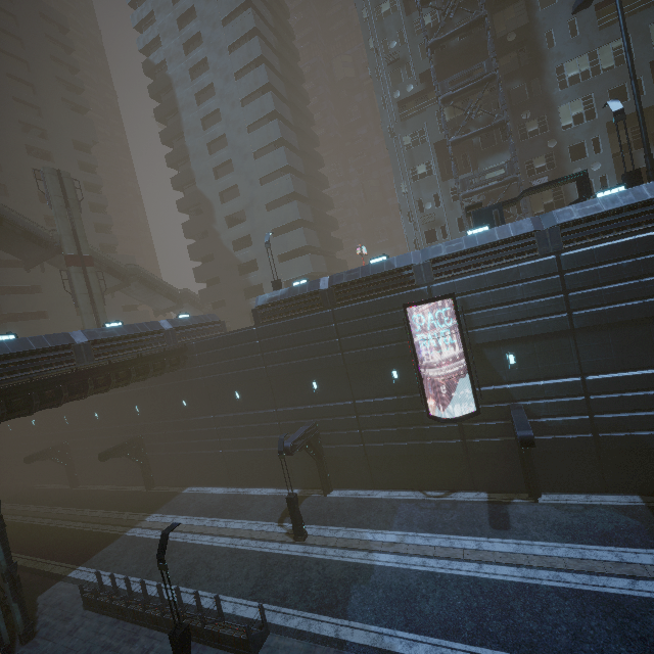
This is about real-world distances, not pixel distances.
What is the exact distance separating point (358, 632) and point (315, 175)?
4341 cm

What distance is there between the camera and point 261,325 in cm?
2327

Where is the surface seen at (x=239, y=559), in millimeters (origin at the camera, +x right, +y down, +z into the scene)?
(-4672, 12430, 17484)

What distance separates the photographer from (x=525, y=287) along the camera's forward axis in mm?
16125

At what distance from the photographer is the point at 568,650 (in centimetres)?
1000

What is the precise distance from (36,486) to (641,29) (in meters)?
70.2

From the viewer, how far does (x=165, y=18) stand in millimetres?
39781

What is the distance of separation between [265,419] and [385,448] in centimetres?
885

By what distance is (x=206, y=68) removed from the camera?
128 ft

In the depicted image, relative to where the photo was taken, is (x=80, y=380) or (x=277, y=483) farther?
(x=277, y=483)

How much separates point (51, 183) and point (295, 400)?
1160 inches

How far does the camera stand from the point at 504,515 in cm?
1617

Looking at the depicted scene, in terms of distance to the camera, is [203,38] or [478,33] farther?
[203,38]

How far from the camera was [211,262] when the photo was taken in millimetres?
41750

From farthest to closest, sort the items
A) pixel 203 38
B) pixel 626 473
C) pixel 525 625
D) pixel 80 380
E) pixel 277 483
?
1. pixel 203 38
2. pixel 277 483
3. pixel 80 380
4. pixel 626 473
5. pixel 525 625

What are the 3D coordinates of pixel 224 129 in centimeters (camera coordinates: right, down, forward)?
(-1206, -2322, 3841)

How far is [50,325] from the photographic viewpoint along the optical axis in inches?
1515

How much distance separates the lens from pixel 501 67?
2783 centimetres

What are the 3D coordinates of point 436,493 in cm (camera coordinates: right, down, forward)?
(646, 976, 1922)

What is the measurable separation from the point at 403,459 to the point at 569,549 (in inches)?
336

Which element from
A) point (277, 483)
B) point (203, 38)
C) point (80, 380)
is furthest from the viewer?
point (203, 38)

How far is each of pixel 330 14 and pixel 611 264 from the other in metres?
79.6

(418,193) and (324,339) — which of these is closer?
(324,339)
